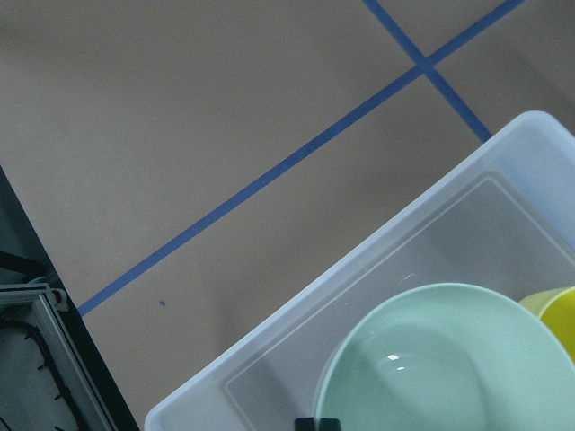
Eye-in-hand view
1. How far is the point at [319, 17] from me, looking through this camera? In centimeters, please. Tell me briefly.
I'd say 38.9 centimeters.
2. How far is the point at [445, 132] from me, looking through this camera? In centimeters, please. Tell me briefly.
Maybe 35.4 centimeters.
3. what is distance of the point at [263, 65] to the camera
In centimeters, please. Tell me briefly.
About 39.4 centimeters from the camera.
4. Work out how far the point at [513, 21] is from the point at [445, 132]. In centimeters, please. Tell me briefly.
I'd say 11.1 centimeters.
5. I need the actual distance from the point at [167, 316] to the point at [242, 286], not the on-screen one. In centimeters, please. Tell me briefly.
About 7.6 centimeters.
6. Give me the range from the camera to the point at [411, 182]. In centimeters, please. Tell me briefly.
Close to 35.4 centimeters.
